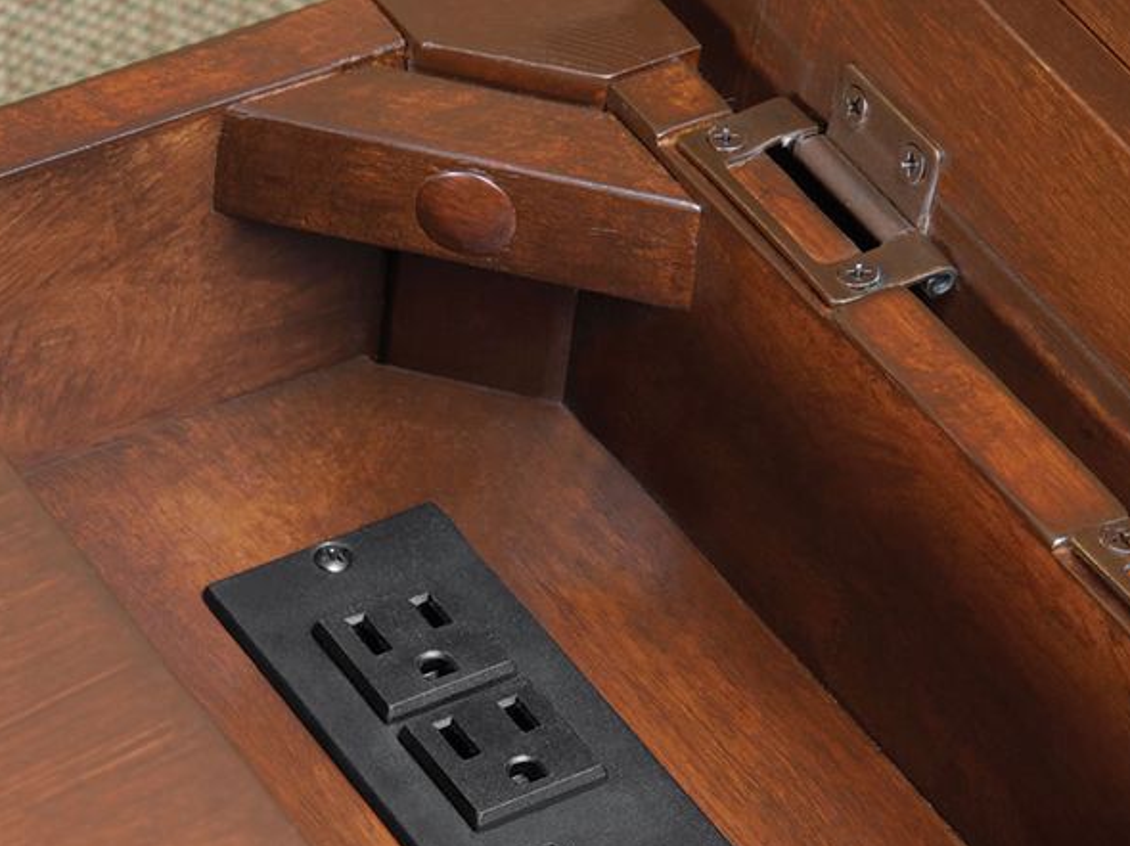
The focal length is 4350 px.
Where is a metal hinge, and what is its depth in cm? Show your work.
Position in the image: (851, 175)
Opposite edges: (723, 115), (956, 272)
Span in the image = sqrt((956 - 723)**2 + (272 - 115)**2) = 281 px
Real span ~ 5.5 cm
Depth = focal length * real span / span in the image = 4350 * 5.5 / 281 = 85.1 cm
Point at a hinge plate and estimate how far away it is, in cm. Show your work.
Position in the image: (820, 276)
Opposite edges: (703, 123), (943, 293)
Span in the image = sqrt((943 - 703)**2 + (293 - 123)**2) = 294 px
Real span ~ 5.7 cm
Depth = focal length * real span / span in the image = 4350 * 5.7 / 294 = 84.3 cm
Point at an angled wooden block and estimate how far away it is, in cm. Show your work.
Position in the image: (462, 180)
Opposite edges: (225, 131), (696, 230)
Span in the image = sqrt((696 - 225)**2 + (230 - 131)**2) = 481 px
Real span ~ 9.6 cm
Depth = focal length * real span / span in the image = 4350 * 9.6 / 481 = 86.8 cm
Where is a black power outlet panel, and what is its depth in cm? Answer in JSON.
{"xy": [506, 776], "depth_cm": 82.6}
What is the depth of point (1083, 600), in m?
0.781
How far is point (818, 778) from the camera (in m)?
0.842
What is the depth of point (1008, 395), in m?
0.808
